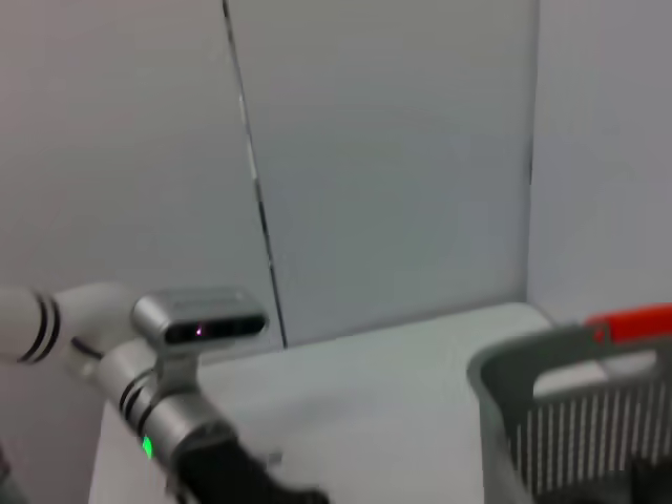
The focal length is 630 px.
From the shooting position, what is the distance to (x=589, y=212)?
729 mm

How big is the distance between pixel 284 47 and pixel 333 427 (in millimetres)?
420

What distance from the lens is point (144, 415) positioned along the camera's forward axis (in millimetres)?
483

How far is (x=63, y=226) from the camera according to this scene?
0.717 metres

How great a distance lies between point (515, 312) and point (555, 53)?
0.345m

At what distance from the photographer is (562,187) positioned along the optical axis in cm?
77.5

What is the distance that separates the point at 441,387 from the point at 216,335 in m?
0.361

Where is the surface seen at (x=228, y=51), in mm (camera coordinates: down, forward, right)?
(-219, 687, -123)

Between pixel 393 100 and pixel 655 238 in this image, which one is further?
pixel 393 100

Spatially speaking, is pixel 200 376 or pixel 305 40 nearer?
pixel 305 40

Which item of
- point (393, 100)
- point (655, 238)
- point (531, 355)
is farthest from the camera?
point (393, 100)

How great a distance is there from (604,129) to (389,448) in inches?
15.96

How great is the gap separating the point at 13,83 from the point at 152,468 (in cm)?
42.3

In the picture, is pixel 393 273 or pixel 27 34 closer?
pixel 27 34

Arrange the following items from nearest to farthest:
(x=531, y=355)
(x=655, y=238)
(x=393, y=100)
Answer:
(x=531, y=355), (x=655, y=238), (x=393, y=100)

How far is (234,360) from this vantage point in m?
0.847

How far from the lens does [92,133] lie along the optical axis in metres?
0.689

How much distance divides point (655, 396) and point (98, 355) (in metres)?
0.457

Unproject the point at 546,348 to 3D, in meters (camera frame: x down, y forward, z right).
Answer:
(0.071, 0.491, 0.156)

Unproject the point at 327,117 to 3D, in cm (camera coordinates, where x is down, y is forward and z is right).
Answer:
(-16.1, 73.8, -1.8)

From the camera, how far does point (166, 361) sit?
18.66 inches

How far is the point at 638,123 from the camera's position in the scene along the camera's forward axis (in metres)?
0.625

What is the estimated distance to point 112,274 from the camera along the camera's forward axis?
75.3cm
